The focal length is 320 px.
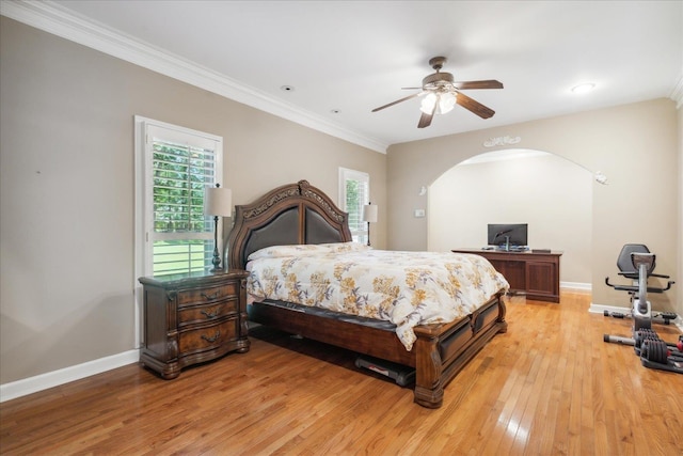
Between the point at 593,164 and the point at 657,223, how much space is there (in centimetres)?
107

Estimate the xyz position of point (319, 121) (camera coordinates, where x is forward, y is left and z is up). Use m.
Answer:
(4.93, 0.33, 1.63)

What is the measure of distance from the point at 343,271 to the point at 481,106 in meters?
2.17

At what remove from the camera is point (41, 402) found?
7.37 ft

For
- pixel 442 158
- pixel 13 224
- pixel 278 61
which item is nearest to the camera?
pixel 13 224

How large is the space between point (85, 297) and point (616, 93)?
6.14 m

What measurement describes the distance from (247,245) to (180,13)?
7.32ft

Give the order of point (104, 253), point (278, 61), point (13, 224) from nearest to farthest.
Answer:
point (13, 224) → point (104, 253) → point (278, 61)

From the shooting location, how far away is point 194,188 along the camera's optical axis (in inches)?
131

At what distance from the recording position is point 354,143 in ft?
19.0

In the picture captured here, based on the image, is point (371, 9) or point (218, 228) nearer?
point (371, 9)

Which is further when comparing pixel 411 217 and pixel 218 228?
pixel 411 217

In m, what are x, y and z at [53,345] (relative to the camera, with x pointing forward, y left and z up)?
(2.47, 2.20, -0.90)

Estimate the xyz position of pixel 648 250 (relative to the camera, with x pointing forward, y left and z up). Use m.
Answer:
(4.18, -3.97, -0.29)

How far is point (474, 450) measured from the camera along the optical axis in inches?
69.0

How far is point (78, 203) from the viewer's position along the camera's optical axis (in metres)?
2.60

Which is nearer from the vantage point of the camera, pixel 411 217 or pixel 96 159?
pixel 96 159

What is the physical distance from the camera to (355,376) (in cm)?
264

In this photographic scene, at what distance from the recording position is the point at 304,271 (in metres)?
3.04

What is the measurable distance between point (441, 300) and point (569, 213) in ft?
18.8

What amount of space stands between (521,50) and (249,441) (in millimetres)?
3834

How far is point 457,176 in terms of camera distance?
7.91 m

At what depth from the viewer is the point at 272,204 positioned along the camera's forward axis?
4.05 meters
